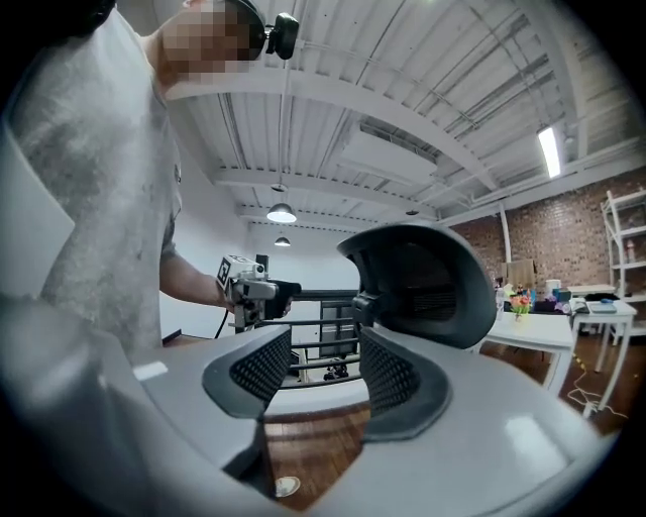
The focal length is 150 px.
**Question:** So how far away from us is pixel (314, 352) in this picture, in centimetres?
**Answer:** about 585.0 cm

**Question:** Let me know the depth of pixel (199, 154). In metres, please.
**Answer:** about 1.742 m

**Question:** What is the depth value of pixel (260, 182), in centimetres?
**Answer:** about 264.6 cm

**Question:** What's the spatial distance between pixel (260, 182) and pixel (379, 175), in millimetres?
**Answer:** about 2135 mm

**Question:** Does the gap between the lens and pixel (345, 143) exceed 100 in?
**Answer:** no

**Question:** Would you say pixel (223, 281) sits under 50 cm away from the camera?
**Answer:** yes

